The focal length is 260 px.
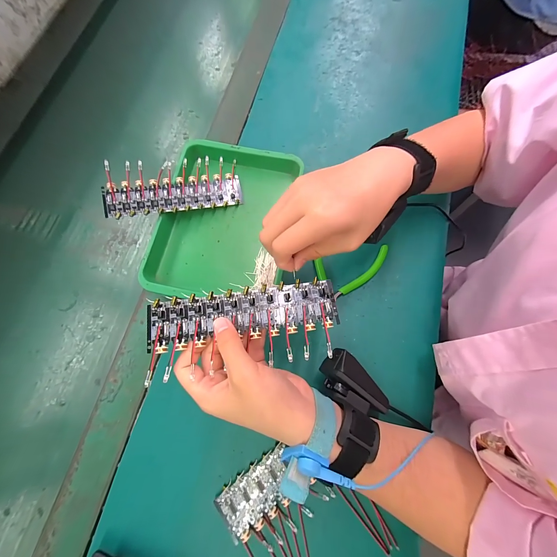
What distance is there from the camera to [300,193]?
0.199 metres

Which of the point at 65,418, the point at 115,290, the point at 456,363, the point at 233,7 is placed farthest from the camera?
the point at 65,418

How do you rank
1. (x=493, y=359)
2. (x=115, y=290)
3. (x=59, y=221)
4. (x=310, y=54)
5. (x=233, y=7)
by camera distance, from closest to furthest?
(x=493, y=359) < (x=115, y=290) < (x=59, y=221) < (x=310, y=54) < (x=233, y=7)

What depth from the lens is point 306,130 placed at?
385mm

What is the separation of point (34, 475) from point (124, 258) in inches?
26.79

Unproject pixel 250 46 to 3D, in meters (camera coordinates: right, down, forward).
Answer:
(-0.049, -0.395, 0.444)

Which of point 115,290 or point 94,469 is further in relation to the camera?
point 115,290

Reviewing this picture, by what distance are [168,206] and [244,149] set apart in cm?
12.6

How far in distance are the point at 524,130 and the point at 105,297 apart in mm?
470

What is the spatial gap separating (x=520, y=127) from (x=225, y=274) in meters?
0.320

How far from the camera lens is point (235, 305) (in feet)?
0.754

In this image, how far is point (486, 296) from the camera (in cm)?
23.3

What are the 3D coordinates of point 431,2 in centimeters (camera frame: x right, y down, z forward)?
(27.2, -49.2, 46.4)

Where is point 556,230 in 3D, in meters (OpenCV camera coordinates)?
(0.190, -0.033, 0.179)

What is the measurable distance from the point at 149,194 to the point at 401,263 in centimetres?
32.4

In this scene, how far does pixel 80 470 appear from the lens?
0.269 metres

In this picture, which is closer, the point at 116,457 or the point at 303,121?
the point at 116,457

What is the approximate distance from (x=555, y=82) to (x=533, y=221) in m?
0.120

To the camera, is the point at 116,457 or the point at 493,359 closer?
the point at 493,359

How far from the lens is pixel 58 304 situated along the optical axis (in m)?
0.335

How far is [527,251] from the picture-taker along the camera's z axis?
0.197 metres

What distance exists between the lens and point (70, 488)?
266 millimetres

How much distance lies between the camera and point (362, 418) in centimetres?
21.1
